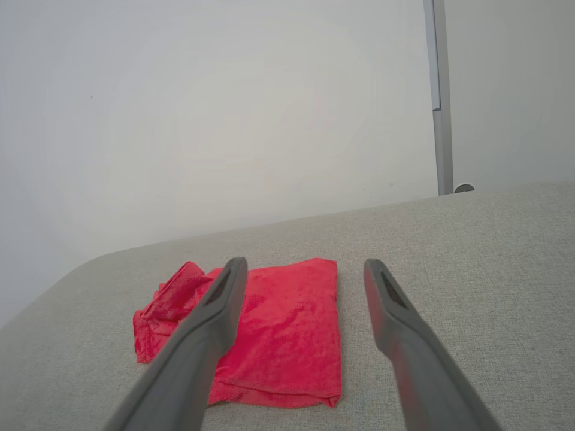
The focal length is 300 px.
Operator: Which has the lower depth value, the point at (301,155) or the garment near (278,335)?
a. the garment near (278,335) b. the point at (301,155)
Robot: a.
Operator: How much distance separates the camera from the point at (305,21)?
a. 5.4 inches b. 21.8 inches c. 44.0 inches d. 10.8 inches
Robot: b.
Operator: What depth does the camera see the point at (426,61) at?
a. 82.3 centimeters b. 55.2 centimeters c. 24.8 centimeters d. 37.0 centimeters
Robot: b.
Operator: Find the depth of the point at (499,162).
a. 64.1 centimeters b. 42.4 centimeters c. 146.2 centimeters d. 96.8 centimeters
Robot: a.
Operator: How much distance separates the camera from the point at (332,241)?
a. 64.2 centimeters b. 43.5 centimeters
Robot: b.
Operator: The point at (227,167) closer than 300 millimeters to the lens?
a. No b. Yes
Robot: a.
